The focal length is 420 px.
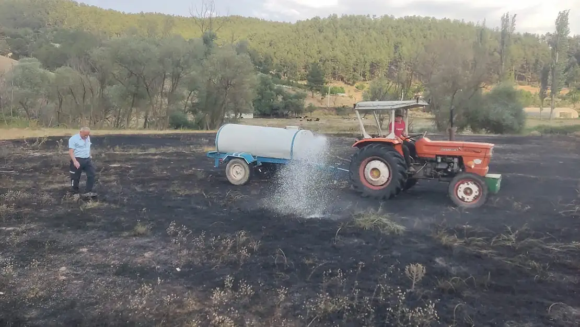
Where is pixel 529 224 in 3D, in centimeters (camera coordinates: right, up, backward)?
(392, -100, -680)

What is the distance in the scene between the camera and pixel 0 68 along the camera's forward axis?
45438 mm

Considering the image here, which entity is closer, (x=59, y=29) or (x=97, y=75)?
(x=97, y=75)

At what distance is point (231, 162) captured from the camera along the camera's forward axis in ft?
32.3

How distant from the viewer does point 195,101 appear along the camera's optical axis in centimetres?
3500

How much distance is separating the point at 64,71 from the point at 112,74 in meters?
3.24

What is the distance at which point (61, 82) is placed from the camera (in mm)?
29672

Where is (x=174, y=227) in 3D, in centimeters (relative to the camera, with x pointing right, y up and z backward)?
(-179, -99, -645)

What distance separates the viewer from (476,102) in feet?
100

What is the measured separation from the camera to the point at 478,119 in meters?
30.4

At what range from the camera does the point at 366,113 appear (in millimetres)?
8492

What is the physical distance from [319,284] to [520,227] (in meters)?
3.97

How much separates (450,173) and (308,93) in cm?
6626

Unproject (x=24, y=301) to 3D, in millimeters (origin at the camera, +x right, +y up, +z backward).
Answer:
(-2563, -1331, -4012)

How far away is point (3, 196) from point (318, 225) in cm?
613

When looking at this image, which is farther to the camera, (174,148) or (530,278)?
(174,148)

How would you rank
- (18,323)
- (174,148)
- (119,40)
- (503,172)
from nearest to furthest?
(18,323) < (503,172) < (174,148) < (119,40)

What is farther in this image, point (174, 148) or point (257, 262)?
point (174, 148)

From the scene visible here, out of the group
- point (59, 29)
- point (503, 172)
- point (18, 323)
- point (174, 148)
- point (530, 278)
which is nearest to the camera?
point (18, 323)

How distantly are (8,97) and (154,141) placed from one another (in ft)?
52.3

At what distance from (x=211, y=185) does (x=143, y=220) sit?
3.02 meters

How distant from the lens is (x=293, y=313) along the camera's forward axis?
154 inches

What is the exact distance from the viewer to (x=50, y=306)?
3.94 m
